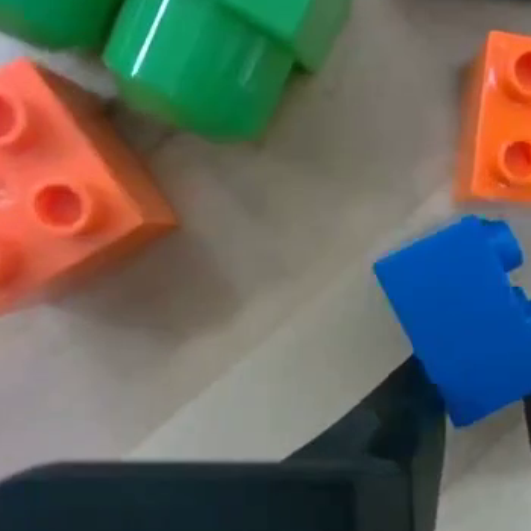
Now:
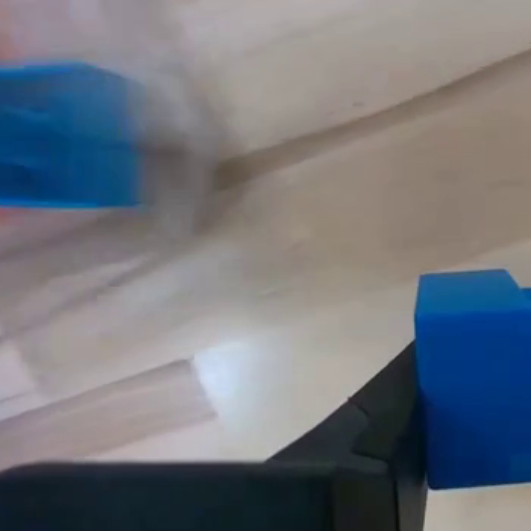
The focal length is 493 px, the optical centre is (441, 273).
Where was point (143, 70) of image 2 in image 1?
out of view
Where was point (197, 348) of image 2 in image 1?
out of view
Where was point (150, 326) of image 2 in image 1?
out of view
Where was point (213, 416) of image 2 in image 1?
out of view
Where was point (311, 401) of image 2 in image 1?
out of view
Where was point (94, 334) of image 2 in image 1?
out of view
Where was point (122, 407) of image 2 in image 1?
out of view
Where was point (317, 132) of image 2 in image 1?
out of view
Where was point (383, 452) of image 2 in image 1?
on the gripper
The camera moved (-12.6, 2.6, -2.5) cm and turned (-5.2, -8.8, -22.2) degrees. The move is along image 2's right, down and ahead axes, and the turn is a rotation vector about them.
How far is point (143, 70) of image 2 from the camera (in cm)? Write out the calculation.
Same point in image 1: out of view, so can't triangulate
Estimated depth ≈ 13.8 cm
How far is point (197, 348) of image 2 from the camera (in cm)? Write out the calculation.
Same point in image 1: out of view, so can't triangulate
Estimated depth ≈ 15.6 cm
